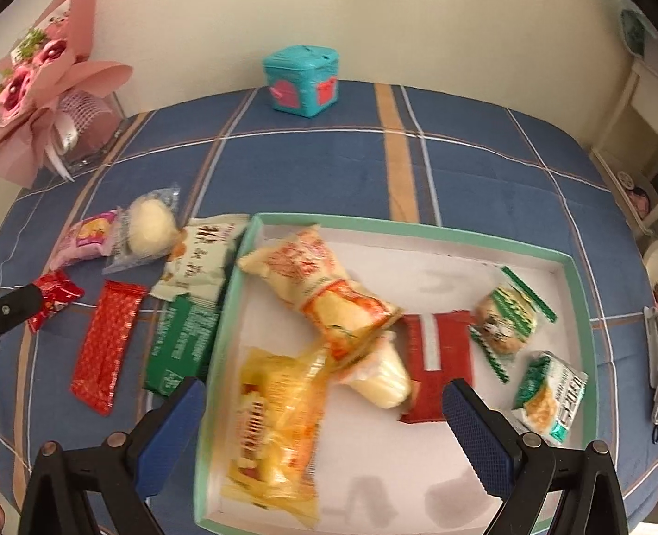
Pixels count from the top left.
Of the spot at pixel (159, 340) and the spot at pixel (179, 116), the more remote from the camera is the spot at pixel (179, 116).
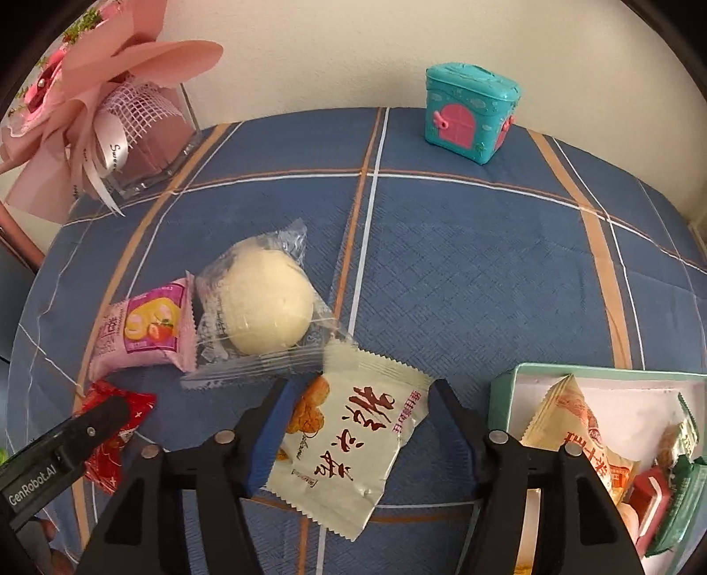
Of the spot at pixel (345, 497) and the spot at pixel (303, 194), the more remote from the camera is the spot at pixel (303, 194).
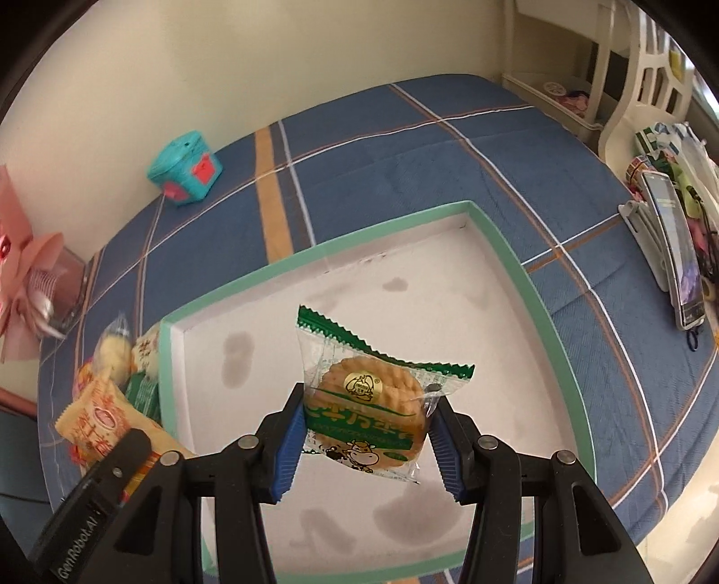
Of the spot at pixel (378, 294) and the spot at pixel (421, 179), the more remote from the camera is the spot at pixel (421, 179).
